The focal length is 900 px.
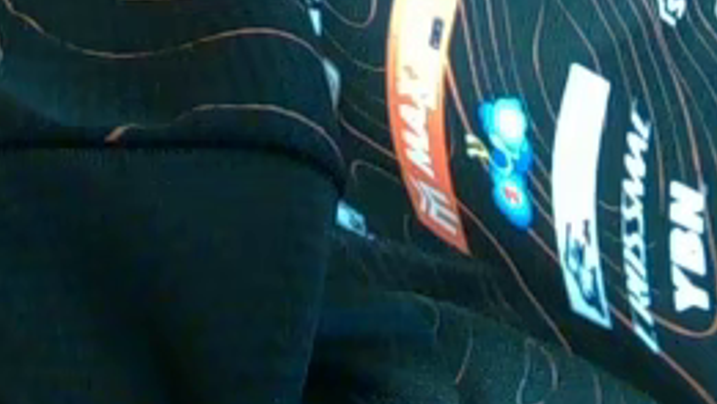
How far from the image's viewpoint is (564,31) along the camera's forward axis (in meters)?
0.348

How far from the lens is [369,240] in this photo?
0.295 meters

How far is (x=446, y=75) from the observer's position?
12.54 inches

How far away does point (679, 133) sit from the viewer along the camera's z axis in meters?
0.380

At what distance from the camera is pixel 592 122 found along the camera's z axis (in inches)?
13.95

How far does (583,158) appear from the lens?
350mm

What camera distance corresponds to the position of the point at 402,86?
0.308 meters

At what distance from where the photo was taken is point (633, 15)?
14.47 inches

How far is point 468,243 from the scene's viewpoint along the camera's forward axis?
1.042 ft
